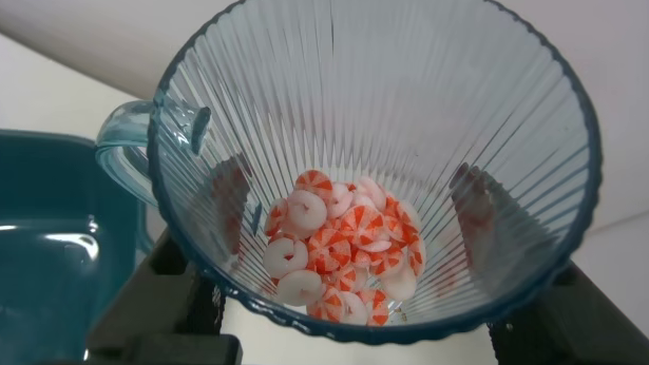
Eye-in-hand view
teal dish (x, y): (37, 248)
